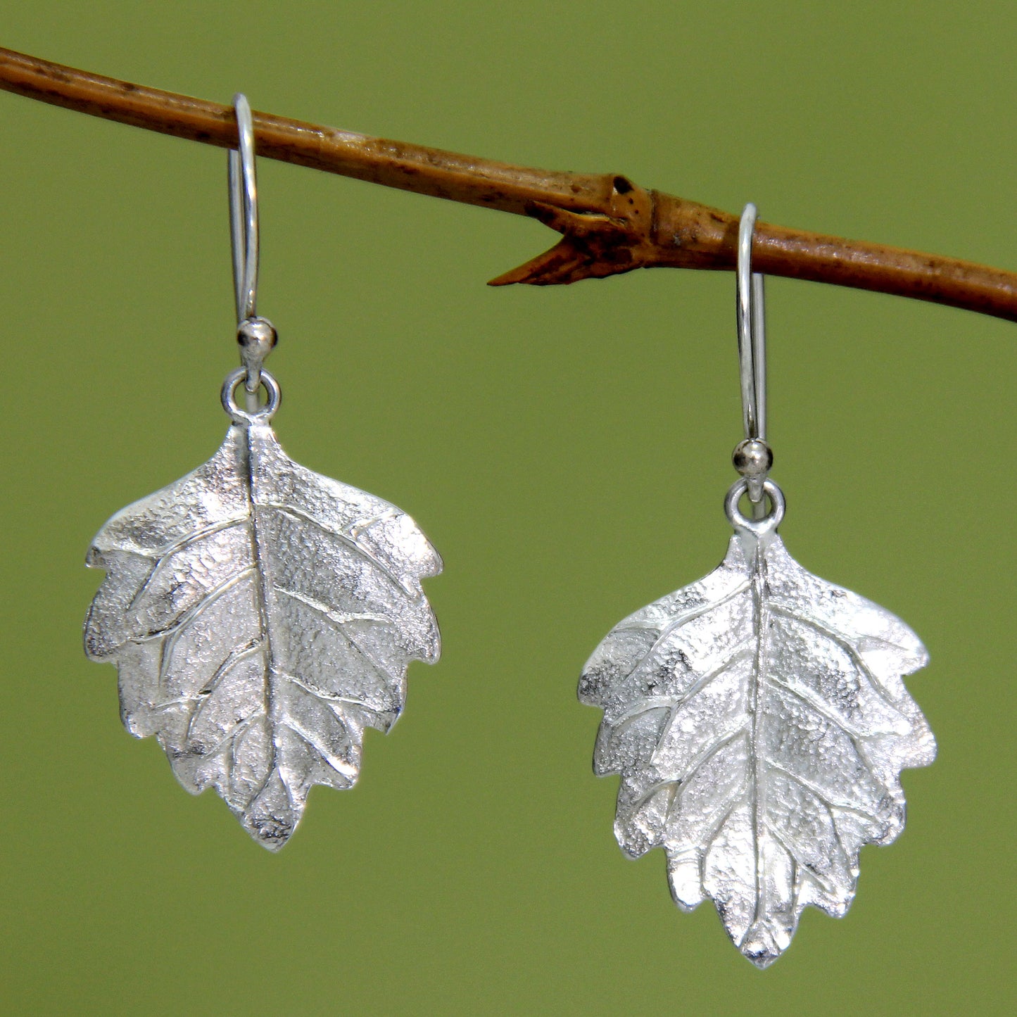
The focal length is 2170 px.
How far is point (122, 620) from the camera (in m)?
0.133
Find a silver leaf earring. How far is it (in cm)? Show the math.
Location: (756, 711)
Edge pixels: (749, 205), (762, 961)
Size in the image = √((762 - 749)² + (961 - 205)²) = 756 px
Real size ≈ 4.5 cm
Distance = focal length · real size / size in the image = 2170 · 4.5 / 756 = 12.9 cm
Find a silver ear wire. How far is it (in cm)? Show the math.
Location: (245, 251)
Edge pixels: (239, 93), (254, 407)
Size in the image = √((254 - 239)² + (407 - 93)²) = 314 px
Real size ≈ 1.9 cm
Distance = focal length · real size / size in the image = 2170 · 1.9 / 314 = 13.1 cm
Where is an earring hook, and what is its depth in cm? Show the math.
Location: (752, 363)
Edge pixels: (749, 205), (754, 503)
Size in the image = √((754 - 749)² + (503 - 205)²) = 298 px
Real size ≈ 1.8 cm
Distance = focal length · real size / size in the image = 2170 · 1.8 / 298 = 13.1 cm
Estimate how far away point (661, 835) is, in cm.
13.1
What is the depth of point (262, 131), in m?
0.130
